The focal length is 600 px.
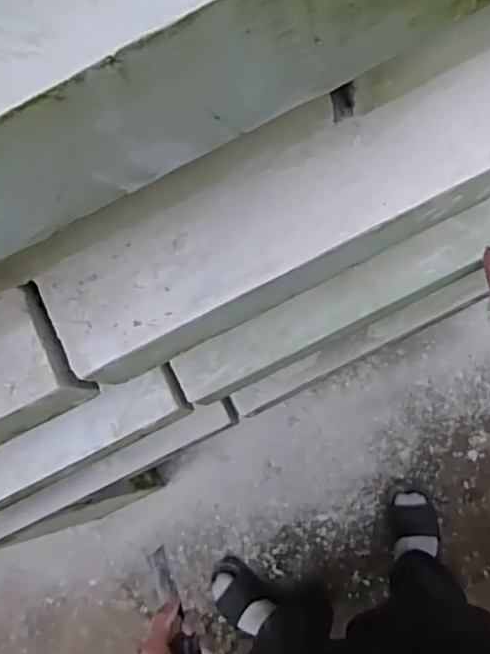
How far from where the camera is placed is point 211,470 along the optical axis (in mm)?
1524

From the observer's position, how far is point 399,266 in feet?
2.320

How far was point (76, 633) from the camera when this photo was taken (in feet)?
5.106

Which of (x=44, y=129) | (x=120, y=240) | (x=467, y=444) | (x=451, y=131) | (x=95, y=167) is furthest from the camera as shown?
(x=467, y=444)

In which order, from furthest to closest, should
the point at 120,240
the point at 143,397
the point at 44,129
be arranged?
the point at 143,397 > the point at 120,240 > the point at 44,129

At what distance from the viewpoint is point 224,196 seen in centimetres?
47.8

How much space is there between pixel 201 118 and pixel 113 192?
0.160 ft

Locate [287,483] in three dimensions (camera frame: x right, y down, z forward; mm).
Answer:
(111, 398, 1495)

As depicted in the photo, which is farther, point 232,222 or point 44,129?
point 232,222

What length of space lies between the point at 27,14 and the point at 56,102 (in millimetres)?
27

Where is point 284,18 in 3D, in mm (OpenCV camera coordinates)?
(14, -102, 205)

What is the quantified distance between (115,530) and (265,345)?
1026mm

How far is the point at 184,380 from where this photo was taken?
0.754 meters

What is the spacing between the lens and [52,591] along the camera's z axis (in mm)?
1587

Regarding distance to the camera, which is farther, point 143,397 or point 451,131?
point 143,397

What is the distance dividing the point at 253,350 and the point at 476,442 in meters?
0.921

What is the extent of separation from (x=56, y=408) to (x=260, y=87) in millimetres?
377

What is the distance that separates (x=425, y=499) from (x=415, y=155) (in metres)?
1.127

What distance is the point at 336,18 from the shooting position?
0.708ft

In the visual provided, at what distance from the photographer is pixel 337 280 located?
726 millimetres

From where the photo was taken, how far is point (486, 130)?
436mm

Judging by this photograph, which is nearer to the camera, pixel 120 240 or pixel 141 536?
pixel 120 240

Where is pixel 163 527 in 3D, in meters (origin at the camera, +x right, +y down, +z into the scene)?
(-0.202, 0.515, 1.544)
